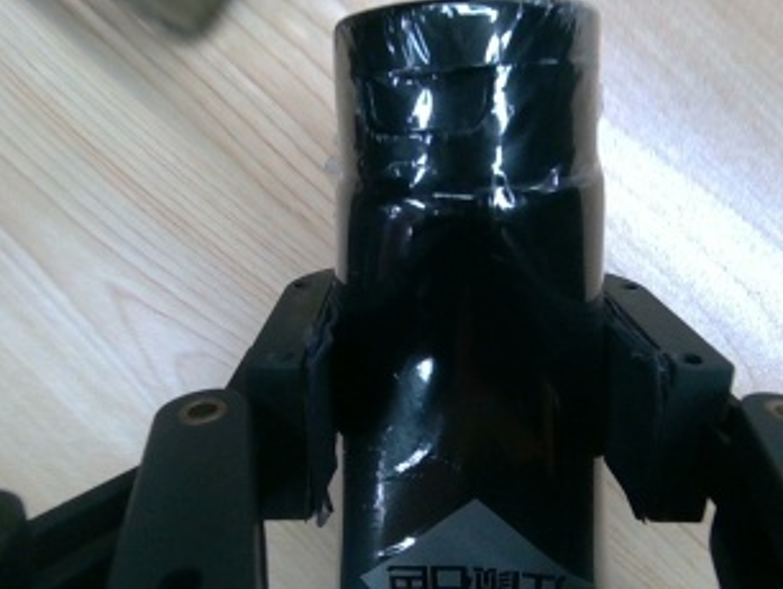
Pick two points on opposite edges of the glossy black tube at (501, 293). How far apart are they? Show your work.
Actual size ≈ 3.8 cm
Edge pixels: (339, 292), (600, 294)
Apparent size = √((600 - 339)² + (294 - 292)²) = 261 px
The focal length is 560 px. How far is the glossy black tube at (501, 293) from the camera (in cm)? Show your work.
Distance = focal length × actual size / apparent size = 560 × 3.8 / 261 = 8.2 cm
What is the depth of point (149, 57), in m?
0.166
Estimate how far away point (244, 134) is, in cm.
16.4
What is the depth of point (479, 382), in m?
0.075
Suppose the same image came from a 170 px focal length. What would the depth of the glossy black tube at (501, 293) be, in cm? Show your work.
Distance = focal length × actual size / apparent size = 170 × 3.8 / 261 = 2.5 cm
